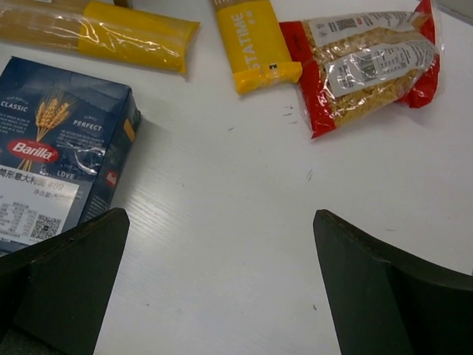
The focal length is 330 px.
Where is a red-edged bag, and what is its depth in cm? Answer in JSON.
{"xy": [366, 62], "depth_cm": 40.1}
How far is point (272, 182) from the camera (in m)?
0.414
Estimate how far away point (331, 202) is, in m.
0.414
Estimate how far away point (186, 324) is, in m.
0.358
